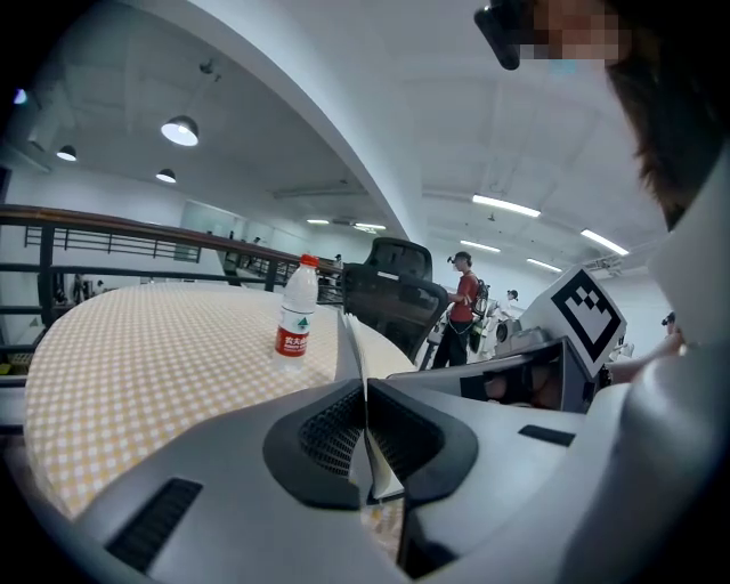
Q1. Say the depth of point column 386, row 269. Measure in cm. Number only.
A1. 70.7

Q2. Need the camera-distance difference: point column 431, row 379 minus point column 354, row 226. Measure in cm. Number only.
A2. -537.3

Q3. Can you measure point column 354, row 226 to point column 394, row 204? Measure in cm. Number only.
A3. 315.4

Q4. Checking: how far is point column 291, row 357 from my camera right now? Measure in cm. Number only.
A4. 29.5

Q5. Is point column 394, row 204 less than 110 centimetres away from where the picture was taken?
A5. no

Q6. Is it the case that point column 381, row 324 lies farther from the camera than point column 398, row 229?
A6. no

